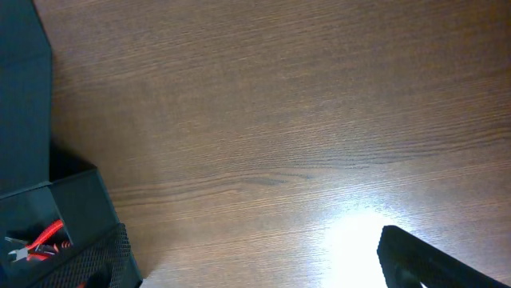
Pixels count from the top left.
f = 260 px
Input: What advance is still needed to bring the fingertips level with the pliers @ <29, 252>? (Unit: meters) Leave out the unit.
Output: 0.185
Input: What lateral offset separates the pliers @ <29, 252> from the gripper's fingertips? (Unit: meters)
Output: 0.309 left
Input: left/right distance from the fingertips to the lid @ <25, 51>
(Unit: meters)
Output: 0.306 left
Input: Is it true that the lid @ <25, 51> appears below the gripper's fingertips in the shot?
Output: no
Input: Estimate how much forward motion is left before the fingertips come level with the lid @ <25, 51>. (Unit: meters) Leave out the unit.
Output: 0.289
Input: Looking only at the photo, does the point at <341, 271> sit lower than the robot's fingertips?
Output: yes
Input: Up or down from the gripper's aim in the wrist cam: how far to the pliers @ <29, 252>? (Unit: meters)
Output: 0.212 down
